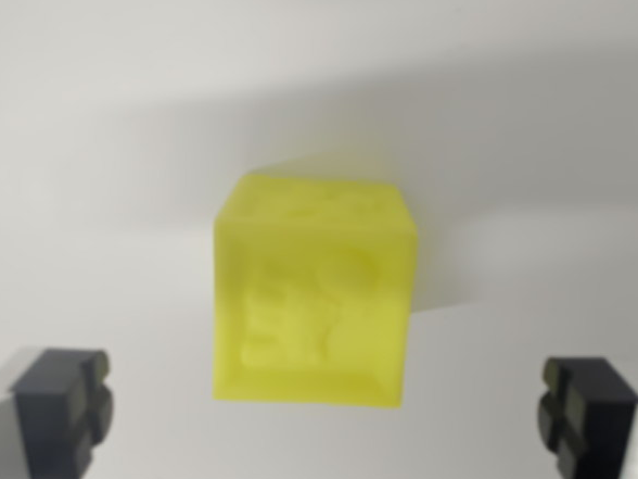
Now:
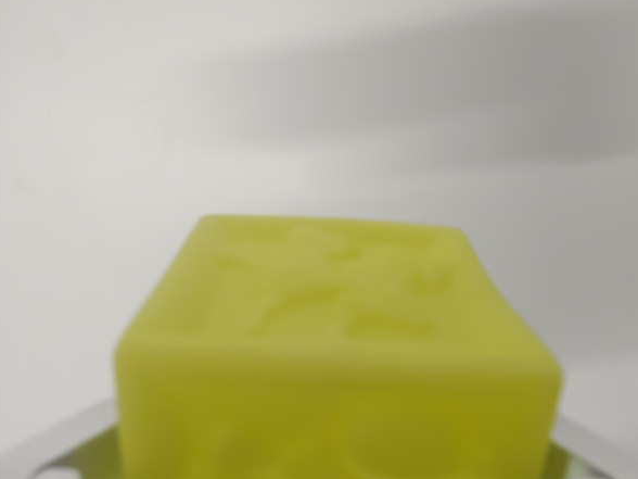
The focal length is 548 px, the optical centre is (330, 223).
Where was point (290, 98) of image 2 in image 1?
[251, 140]
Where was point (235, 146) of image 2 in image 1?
[170, 209]
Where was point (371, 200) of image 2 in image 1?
hidden
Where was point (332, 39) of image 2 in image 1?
[315, 54]
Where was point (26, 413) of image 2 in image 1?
out of view
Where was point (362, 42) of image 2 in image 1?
[361, 59]
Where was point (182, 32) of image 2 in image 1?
[84, 39]
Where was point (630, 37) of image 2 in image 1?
out of view
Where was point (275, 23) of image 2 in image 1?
[226, 28]
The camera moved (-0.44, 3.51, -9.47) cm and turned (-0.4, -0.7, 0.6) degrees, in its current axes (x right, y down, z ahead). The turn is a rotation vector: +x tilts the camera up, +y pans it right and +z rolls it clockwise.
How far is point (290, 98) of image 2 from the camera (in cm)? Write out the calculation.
Same point in image 1: (251, 140)
Lens distortion: small
With the camera's turn undone = (251, 140) rotated by (0.4, 0.7, -0.6) degrees = (257, 137)
Shift in y = 137 - 98 = 39 px
Pixels from centre = 137 - 223 = -86 px
Depth = (focal length * move down - pixels from centre * move ahead) / shift = (548 * 3.51 - (-86) * (-9.47)) / 39 = (1923.48 - 814.42) / 39 = 1109.06 / 39 = 28.4 cm
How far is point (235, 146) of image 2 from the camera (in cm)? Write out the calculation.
Same point in image 1: (170, 209)
Lens distortion: small
With the camera's turn undone = (170, 209) rotated by (0.4, 0.7, -0.6) degrees = (177, 207)
Shift in y = 207 - 146 = 61 px
Pixels from centre = 207 - 223 = -16 px
Depth = (focal length * move down - pixels from centre * move ahead) / shift = (548 * 3.51 - (-16) * (-9.47)) / 61 = (1923.48 - 151.52) / 61 = 1771.96 / 61 = 29.0 cm
